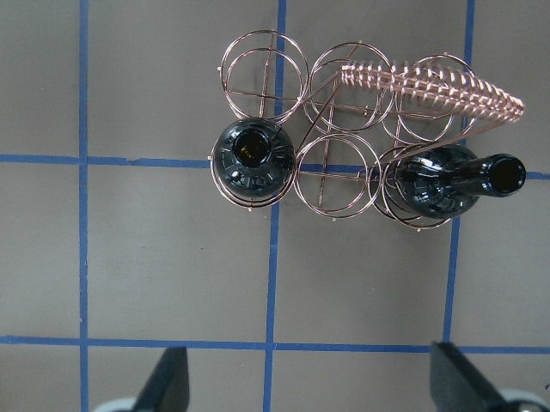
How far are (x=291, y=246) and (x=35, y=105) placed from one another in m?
0.366

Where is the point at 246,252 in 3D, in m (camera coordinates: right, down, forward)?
(-0.044, 0.064, 0.516)

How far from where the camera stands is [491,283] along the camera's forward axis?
0.529 metres

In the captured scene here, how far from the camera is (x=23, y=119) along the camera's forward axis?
492 mm

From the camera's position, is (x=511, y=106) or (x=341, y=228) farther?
(x=341, y=228)

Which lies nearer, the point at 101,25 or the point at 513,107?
the point at 513,107

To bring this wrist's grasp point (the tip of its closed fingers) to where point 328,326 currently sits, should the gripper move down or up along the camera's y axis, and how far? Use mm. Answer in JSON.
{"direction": "down", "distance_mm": 104}

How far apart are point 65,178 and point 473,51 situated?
54.0cm

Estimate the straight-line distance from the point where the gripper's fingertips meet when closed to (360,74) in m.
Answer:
0.130

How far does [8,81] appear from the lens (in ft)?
1.599

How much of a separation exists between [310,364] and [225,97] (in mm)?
368

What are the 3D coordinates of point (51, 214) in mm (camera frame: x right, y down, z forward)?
(-290, 13, 504)

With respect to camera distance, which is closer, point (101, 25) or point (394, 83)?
point (394, 83)

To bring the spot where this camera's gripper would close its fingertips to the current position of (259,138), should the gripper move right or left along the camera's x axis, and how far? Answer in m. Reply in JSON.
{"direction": "left", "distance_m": 0.024}

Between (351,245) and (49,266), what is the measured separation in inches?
15.44

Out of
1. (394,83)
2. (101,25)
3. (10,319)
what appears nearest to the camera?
(394,83)

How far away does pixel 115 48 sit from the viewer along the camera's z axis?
487 mm

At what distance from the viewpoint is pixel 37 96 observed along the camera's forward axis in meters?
0.490

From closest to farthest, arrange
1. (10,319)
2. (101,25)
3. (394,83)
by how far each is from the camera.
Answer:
(394,83), (101,25), (10,319)

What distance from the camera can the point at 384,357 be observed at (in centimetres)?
53.5

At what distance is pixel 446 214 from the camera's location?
0.351 m

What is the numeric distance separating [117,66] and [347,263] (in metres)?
0.383

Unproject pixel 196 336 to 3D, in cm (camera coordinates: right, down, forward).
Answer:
(-11.1, 17.7, 52.5)

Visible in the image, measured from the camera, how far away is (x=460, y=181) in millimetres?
301

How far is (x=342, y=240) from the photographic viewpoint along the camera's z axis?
518 millimetres

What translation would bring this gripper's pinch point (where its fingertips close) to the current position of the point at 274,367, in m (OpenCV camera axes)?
(-0.018, 0.160, 0.372)

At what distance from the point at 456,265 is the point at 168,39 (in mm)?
469
